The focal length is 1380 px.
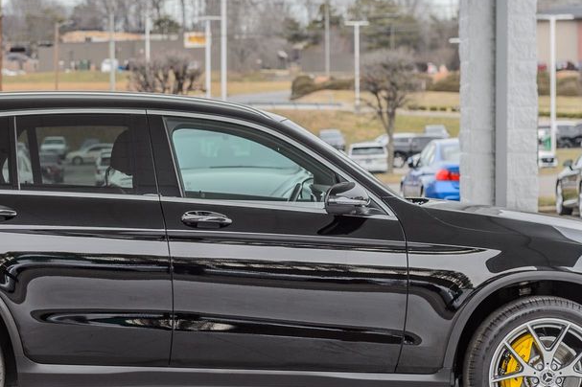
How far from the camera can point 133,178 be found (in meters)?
6.77

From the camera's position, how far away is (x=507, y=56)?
37.3 ft

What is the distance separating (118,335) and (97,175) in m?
0.89

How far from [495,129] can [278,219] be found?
5229 millimetres

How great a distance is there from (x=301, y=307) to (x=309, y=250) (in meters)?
0.28

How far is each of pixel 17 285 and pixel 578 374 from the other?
277 centimetres

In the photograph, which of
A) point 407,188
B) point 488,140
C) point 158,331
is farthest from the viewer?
point 407,188

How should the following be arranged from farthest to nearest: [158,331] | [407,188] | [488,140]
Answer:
1. [407,188]
2. [488,140]
3. [158,331]

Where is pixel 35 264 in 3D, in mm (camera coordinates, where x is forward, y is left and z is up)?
(6617, 1234, -345)

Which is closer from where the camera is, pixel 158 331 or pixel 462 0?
pixel 158 331

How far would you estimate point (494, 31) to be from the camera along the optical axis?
1156 cm

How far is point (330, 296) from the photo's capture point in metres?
6.66

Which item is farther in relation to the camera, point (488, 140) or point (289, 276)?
point (488, 140)

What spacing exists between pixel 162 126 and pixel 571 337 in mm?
2277

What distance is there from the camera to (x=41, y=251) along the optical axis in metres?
6.62

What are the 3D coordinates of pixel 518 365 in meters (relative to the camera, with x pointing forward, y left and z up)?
(6.79, -1.11, -0.84)

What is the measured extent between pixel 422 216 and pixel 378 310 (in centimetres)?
52

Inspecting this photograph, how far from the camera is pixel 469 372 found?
6764 mm

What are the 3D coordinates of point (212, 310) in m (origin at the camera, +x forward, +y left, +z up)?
(6.60, 0.38, -0.56)

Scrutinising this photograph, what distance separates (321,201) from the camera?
6.81 meters

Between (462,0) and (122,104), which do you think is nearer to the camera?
(122,104)

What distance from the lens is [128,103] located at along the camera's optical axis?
692 centimetres

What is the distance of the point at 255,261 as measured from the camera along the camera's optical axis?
6.62m
